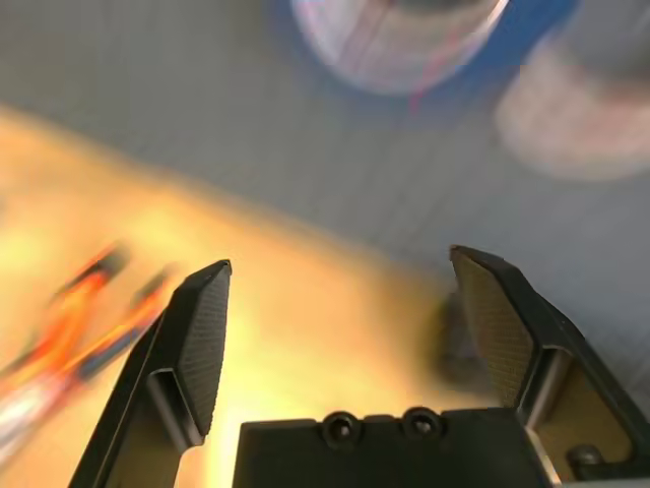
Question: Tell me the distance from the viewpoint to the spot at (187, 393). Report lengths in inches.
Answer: 3.0 inches.

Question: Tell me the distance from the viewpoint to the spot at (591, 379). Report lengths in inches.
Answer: 2.8 inches.

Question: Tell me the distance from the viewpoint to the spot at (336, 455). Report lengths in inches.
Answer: 2.4 inches.

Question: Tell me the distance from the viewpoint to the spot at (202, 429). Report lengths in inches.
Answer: 3.3 inches.

